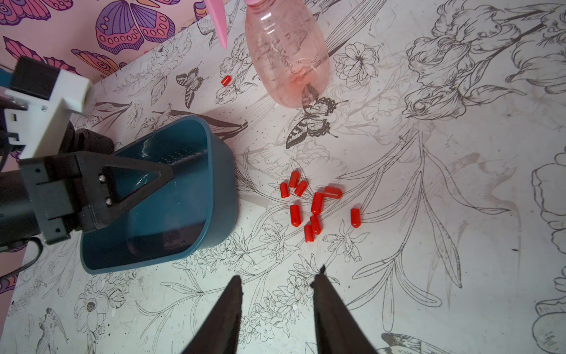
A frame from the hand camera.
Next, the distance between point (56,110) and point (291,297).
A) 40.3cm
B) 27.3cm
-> B
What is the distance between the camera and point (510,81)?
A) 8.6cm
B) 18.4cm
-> B
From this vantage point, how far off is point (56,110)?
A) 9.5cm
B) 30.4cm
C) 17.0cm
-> C
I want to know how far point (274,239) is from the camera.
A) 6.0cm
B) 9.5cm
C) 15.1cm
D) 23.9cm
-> D
